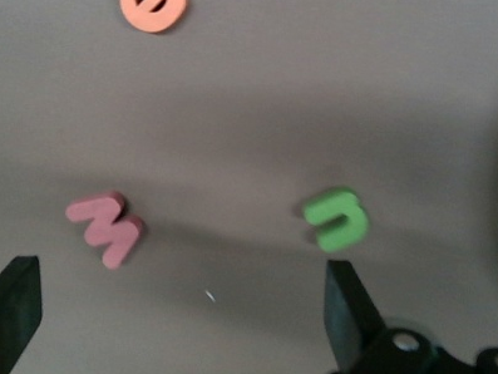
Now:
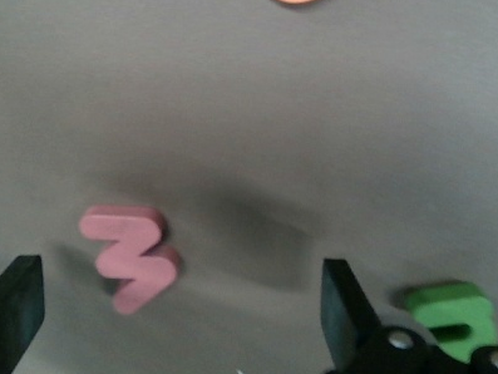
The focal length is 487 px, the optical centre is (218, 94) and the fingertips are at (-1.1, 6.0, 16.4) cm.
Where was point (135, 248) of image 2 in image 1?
[107, 220]
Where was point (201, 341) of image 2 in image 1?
[173, 275]
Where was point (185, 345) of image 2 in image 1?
[162, 281]
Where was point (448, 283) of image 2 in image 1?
[325, 190]
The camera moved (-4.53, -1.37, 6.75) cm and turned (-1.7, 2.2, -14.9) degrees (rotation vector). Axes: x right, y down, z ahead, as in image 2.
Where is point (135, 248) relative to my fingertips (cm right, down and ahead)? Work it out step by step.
In image 1: (107, 220)
Lens distortion: small
With the camera's turn undone = (107, 220) rotated by (1.7, -2.2, 14.9) degrees = (61, 171)
Parallax in y = 171 − 248 = -77 px
Pixels from centre = 171 − 94 = 77 px
Depth = (focal length × move down − pixels from centre × move ahead) ÷ parallax = (487 × (-1.37) − 77 × 6.75) ÷ (-77) = (-667.19 − 519.75) ÷ (-77) = -1186.94 ÷ (-77) = 15.4 cm
Right of the camera = (x − centre x) × depth ÷ focal length = (135 − 218) × 15.4 ÷ 487 = -2.6 cm
Down from the camera = (y − centre y) × depth ÷ focal length = (248 − 94) × 15.4 ÷ 487 = 4.9 cm
From the fingertips = (right, down, depth) − fingertips = (-2.6, 4.9, 15.4) − (-1.1, 6.0, 16.4) = (-1.5, -1.1, -1.0) cm
Between the fingers? maybe
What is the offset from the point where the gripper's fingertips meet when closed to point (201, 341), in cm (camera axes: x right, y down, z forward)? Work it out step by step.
In image 1: (173, 275)
Lens distortion: small
With the camera's turn undone = (173, 275) rotated by (1.7, -2.2, 14.9) degrees = (112, 240)
Parallax in y = 240 − 341 = -101 px
Pixels from centre = 240 − 94 = 146 px
Depth = (focal length × move down − pixels from centre × move ahead) ÷ parallax = (487 × (-1.37) − 146 × 6.75) ÷ (-101) = (-667.19 − 985.5) ÷ (-101) = -1652.69 ÷ (-101) = 16.4 cm
Right of the camera = (x − centre x) × depth ÷ focal length = (201 − 218) × 16.4 ÷ 487 = -0.6 cm
Down from the camera = (y − centre y) × depth ÷ focal length = (341 − 94) × 16.4 ÷ 487 = 8.3 cm
From the fingertips = (right, down, depth) − fingertips = (-0.6, 8.3, 16.4) − (-1.1, 6.0, 16.4) = (0.5, 2.3, 0.0) cm
Between the fingers? no
